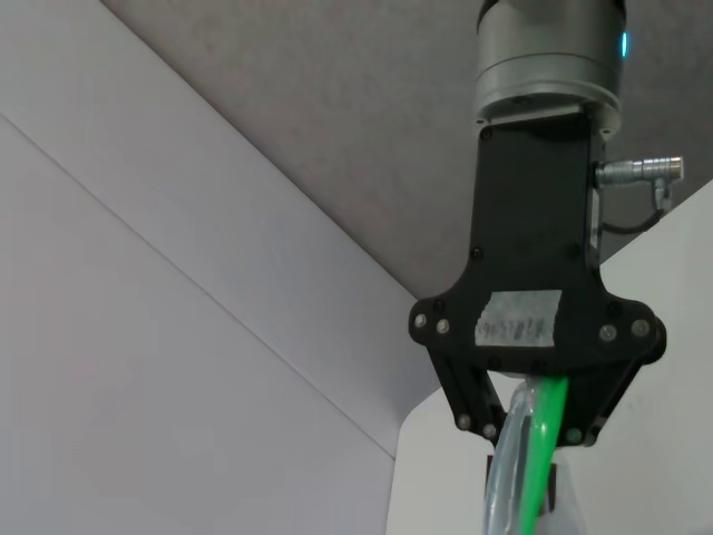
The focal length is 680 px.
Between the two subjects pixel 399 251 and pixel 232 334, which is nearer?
pixel 232 334

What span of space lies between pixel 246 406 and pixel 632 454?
0.339 meters

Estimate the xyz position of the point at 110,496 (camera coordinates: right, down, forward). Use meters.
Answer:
(-0.166, 0.158, 0.479)

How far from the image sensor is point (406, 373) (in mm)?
877

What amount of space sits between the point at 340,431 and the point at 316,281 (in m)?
0.222

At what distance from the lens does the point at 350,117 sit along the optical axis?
3.041ft

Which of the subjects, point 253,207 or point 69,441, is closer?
point 69,441

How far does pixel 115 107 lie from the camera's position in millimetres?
780

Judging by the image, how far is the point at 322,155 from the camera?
96.5 centimetres

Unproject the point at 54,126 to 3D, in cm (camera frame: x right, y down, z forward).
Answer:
(-29.3, -14.3, 68.2)

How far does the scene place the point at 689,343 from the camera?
0.458 m

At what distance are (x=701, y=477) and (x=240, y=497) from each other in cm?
34.4

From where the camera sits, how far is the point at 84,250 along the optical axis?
609mm

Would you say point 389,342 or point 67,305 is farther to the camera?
point 389,342

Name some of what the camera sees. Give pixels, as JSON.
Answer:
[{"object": "zipper", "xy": [539, 456]}]

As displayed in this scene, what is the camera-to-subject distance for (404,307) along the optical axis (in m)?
1.006

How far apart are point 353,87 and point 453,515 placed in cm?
56.4

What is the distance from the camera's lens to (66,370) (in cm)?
51.8
